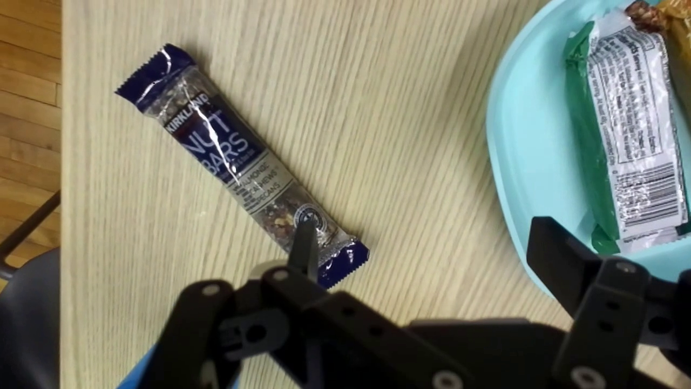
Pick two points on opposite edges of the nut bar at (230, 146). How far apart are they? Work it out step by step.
Real size: about 16.5 cm
Endpoints: (143, 65), (358, 266)
Apparent size = sqrt((358 - 143)^2 + (266 - 65)^2) = 294 px
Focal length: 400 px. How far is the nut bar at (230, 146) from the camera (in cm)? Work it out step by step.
Depth = focal length * real size / apparent size = 400 * 16.5 / 294 = 22.4 cm
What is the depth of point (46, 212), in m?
0.922
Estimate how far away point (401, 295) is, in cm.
26.7
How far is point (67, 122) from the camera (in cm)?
24.4
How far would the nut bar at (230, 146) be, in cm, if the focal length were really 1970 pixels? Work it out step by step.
Depth = focal length * real size / apparent size = 1970 * 16.5 / 294 = 110.6 cm
